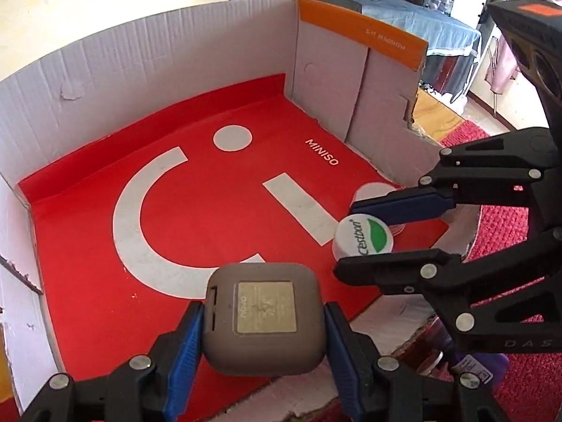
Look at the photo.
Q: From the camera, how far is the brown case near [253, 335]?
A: around 10.3 centimetres
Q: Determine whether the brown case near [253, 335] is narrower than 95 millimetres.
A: yes
